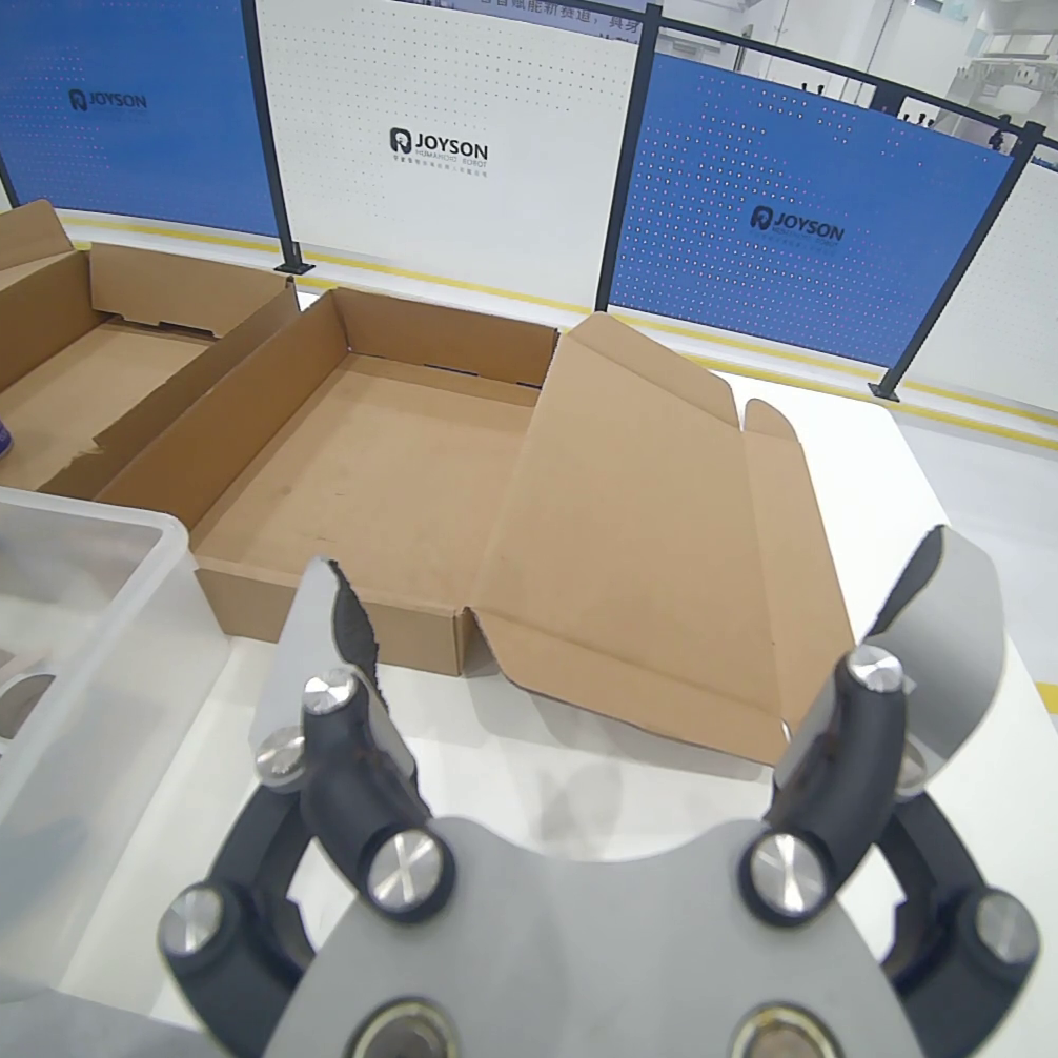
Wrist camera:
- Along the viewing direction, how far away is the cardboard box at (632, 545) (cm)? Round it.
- 34 centimeters
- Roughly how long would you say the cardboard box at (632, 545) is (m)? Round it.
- 0.48 meters
